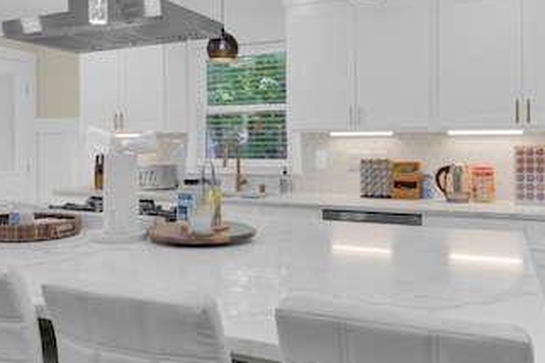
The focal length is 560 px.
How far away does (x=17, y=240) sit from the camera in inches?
77.3

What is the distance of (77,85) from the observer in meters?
5.27

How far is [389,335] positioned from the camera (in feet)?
2.85

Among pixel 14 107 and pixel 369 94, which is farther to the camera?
pixel 14 107

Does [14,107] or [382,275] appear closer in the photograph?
[382,275]

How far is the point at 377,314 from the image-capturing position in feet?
2.89

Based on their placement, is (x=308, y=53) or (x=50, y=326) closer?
(x=50, y=326)

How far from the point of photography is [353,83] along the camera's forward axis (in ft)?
12.7

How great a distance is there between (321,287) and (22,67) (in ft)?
15.8

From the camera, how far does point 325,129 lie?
398 centimetres

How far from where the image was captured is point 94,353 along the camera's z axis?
110 centimetres

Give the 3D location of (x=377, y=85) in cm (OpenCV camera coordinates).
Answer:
(71, -65, 382)

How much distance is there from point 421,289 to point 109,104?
389cm

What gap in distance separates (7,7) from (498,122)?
4.03m

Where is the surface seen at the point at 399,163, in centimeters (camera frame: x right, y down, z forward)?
(87, -13, 392)

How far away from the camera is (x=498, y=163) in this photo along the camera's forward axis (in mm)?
3844

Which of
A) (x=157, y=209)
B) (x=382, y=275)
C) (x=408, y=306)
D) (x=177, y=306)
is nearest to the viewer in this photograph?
(x=177, y=306)

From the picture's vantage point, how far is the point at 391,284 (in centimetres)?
142

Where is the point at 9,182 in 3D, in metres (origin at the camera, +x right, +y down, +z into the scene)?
(-2.50, 0.01, 5.15)

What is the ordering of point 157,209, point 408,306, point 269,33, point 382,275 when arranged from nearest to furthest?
1. point 408,306
2. point 382,275
3. point 157,209
4. point 269,33

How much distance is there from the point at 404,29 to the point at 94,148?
2494mm

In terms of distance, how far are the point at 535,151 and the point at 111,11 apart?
2.77m

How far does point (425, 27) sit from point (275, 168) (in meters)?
1.55
